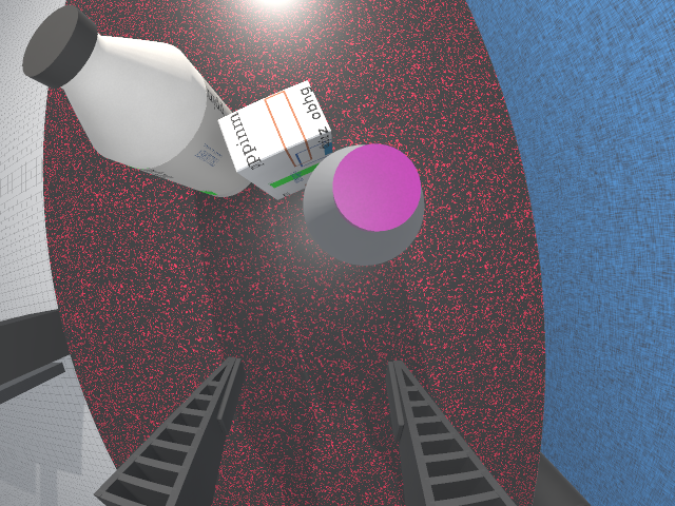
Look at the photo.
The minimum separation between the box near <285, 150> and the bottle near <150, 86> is 5mm.
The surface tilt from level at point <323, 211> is 63°.
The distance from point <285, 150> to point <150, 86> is 74mm.
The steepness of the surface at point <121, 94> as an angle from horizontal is 65°.
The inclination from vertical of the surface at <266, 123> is 90°.
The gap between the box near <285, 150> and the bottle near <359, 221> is 11mm.
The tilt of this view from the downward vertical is 2°.
